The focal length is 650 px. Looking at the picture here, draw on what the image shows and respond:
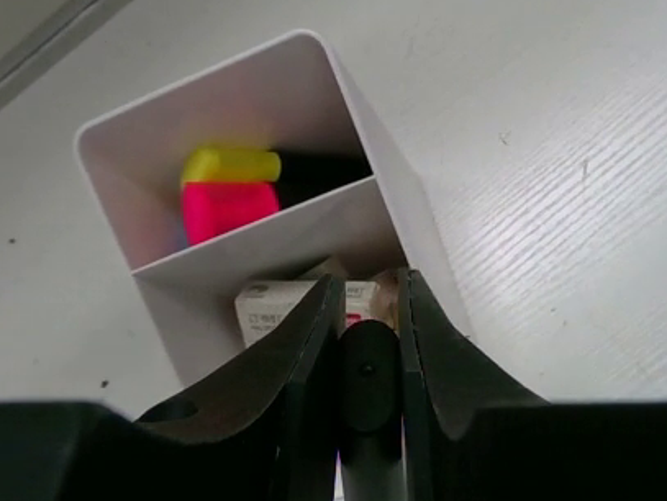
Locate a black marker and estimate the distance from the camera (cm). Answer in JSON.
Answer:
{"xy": [369, 452], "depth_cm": 11.9}

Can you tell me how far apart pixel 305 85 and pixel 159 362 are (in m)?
0.19

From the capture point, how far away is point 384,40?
346mm

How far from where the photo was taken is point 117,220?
23.4 centimetres

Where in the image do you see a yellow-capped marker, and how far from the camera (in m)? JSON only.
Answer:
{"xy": [231, 164], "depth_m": 0.257}

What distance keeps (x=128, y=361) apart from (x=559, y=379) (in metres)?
0.22

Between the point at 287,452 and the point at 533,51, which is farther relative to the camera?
the point at 533,51

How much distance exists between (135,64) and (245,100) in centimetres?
20.3

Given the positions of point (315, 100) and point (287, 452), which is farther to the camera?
point (315, 100)

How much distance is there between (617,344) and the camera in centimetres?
27.6

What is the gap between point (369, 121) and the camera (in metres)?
0.22

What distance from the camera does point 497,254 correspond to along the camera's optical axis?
0.30 meters

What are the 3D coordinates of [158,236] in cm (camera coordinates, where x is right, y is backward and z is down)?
(-6.6, -25.3, -0.6)

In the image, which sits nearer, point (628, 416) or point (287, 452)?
point (628, 416)

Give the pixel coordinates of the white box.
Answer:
(405, 203)

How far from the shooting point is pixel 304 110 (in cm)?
24.5

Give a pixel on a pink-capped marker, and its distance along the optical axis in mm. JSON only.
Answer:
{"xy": [225, 210], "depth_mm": 250}

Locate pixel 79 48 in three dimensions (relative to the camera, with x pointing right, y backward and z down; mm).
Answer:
(-162, -421, -130)

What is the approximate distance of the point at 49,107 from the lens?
0.42 metres

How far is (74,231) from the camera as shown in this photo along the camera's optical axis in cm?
39.2

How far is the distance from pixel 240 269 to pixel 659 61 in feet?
0.72
